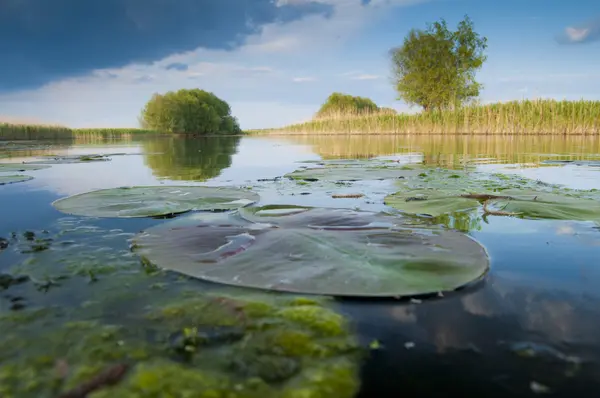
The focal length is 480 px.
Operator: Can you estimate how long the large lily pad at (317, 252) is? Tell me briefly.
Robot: The real-world length of the large lily pad at (317, 252) comes to approximately 10.2 inches.
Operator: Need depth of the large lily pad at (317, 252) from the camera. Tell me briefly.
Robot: The estimated depth of the large lily pad at (317, 252) from the camera is 13.9 inches.
